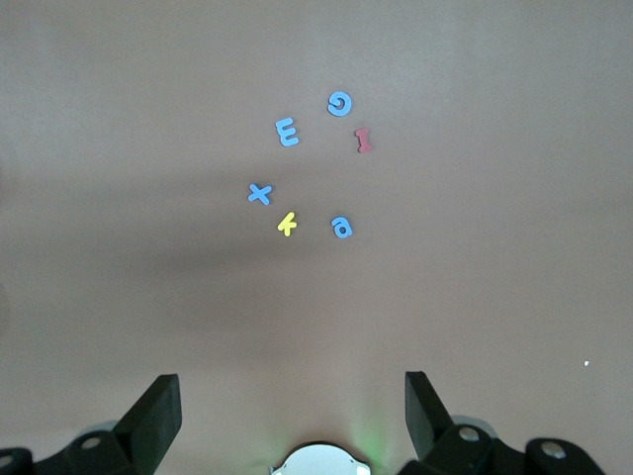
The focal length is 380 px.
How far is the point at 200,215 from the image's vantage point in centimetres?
57.5

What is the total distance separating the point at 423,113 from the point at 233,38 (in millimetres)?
275

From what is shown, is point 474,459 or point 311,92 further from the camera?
point 311,92

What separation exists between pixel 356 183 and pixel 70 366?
58.0 cm

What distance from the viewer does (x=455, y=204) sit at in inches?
22.44

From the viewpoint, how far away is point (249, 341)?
0.64 metres

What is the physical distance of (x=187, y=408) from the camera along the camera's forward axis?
0.68 m

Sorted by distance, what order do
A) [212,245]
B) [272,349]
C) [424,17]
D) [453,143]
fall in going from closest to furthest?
1. [424,17]
2. [453,143]
3. [212,245]
4. [272,349]

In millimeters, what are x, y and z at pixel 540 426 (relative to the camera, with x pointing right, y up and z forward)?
(408, -344, 696)

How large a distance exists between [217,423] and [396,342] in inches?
14.10

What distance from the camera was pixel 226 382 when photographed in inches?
26.23

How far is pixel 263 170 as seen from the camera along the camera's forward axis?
1.819 feet

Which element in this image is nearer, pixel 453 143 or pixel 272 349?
pixel 453 143

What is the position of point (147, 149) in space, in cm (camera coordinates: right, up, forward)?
(-24.4, 12.8, 54.5)

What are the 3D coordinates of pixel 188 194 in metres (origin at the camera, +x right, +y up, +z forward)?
(-0.192, 0.066, 0.565)

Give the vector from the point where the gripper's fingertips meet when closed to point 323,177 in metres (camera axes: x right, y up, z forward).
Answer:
(0.019, 0.149, 0.394)

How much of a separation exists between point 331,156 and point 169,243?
0.922 feet

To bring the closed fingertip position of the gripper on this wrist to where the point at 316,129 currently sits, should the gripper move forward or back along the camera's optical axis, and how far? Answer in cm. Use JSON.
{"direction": "forward", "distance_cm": 37.3}

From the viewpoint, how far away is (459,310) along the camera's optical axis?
2.049 ft

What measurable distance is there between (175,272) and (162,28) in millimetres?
347

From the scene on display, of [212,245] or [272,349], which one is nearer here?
[212,245]

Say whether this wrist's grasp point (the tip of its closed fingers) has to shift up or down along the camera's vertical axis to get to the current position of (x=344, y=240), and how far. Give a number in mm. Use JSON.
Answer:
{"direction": "up", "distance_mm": 57}

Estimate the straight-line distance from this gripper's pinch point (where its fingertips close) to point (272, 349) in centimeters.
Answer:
50.3

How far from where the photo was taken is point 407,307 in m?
0.62

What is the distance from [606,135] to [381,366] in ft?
1.61

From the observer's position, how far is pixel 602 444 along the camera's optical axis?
0.71 m

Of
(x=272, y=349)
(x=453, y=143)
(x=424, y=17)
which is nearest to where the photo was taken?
(x=424, y=17)
